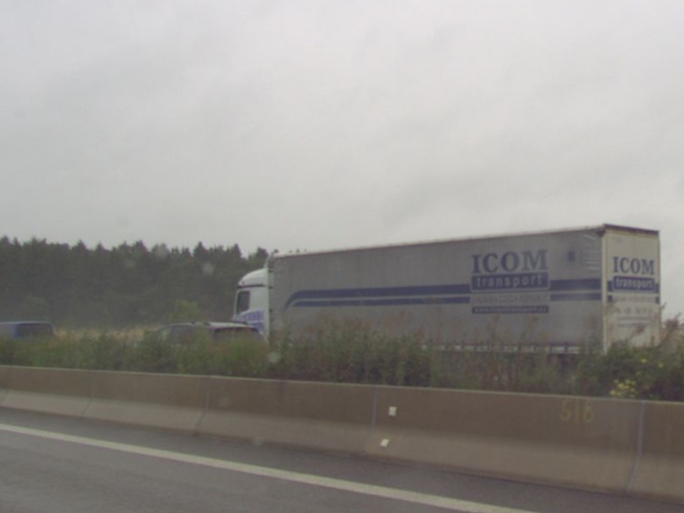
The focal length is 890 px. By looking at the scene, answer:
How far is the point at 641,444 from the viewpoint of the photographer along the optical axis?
285 inches

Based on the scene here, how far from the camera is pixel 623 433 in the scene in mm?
7388

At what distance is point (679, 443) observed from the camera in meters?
6.98

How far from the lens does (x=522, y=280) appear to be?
22.6m

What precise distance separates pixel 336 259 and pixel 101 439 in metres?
16.6

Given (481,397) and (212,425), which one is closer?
(481,397)

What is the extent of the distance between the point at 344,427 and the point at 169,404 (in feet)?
13.3

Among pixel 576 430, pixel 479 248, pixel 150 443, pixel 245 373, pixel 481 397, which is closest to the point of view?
pixel 576 430

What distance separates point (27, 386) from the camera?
57.2 ft

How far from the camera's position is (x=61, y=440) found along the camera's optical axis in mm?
12754

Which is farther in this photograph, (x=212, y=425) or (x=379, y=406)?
(x=212, y=425)

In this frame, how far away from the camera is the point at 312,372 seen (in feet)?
39.2

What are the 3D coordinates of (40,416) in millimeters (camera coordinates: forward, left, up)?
(16190, 5049, -2686)

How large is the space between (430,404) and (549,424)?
1.67 metres

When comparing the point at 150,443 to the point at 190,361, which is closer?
the point at 150,443

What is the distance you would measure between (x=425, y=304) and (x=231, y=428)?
13987mm

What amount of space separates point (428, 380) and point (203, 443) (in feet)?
11.4

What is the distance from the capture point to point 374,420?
9.97 m

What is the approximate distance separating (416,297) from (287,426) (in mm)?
14866

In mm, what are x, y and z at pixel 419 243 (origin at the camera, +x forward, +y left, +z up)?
(25583, -2291, 377)

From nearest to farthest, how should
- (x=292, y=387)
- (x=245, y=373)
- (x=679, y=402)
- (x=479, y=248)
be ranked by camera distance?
(x=679, y=402) → (x=292, y=387) → (x=245, y=373) → (x=479, y=248)

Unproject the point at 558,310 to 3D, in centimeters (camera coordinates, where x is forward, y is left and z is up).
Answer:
(2141, -535, -127)

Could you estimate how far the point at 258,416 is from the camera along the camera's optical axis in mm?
11633
